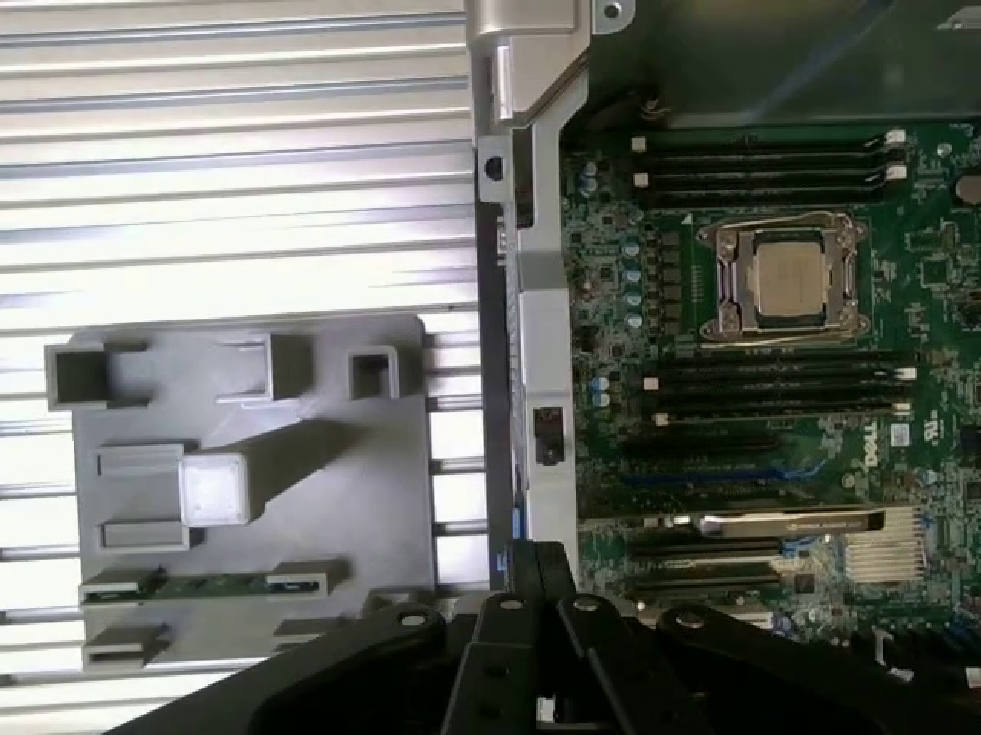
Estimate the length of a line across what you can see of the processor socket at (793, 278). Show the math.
Physical size ≈ 8.1 cm
Edges: (718, 282), (856, 275)
Size in the image = √((856 − 718)² + (282 − 275)²) = 138 px
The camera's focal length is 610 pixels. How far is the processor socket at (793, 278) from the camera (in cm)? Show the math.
Distance = focal length × physical size / size in the image = 610 × 8.1 / 138 = 35.8 cm
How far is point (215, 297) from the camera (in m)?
0.38
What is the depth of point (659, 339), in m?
0.36
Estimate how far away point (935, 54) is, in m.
0.28
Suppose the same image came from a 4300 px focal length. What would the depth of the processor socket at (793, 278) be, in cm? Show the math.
Distance = focal length × physical size / size in the image = 4300 × 8.1 / 138 = 252.4 cm
